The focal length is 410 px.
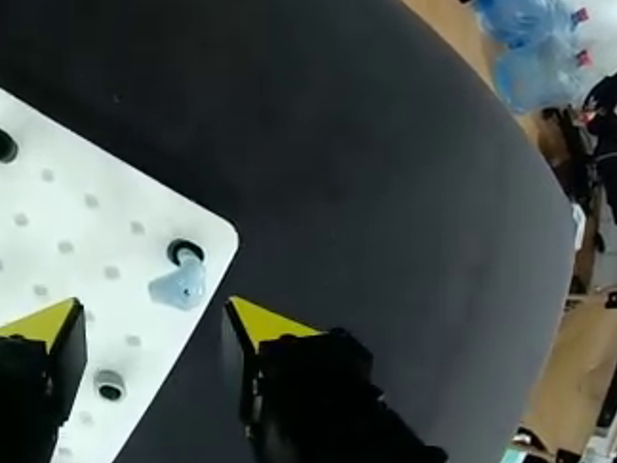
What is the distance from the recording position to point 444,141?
237 mm

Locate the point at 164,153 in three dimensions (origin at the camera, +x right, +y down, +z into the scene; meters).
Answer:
(-0.057, -0.031, 0.150)

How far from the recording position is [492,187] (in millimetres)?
265

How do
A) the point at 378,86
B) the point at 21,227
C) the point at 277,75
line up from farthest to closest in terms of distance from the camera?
the point at 378,86 → the point at 277,75 → the point at 21,227

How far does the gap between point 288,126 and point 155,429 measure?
14.7 centimetres

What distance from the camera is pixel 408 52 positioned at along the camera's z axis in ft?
0.73

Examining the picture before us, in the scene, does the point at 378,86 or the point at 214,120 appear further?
the point at 378,86

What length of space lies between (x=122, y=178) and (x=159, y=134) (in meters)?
0.03

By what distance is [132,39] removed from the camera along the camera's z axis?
5.59 inches

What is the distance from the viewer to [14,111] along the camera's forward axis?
0.11m

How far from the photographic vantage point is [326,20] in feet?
0.63

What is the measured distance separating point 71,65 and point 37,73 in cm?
1.5

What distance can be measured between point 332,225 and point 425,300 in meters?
0.08

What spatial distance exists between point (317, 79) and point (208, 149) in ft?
0.22

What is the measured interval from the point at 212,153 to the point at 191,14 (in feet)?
0.21

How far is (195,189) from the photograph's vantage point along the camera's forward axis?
0.516 ft

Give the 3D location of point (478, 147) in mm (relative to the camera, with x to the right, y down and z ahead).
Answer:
(121, -49, 257)

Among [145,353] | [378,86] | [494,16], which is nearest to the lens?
[145,353]

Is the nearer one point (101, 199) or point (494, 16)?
point (101, 199)

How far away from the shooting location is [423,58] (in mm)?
231

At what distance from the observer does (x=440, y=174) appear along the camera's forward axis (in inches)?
9.19

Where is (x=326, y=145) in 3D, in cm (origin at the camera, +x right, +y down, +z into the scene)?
(0.9, -4.0, 19.0)

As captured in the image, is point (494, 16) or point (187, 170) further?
point (494, 16)
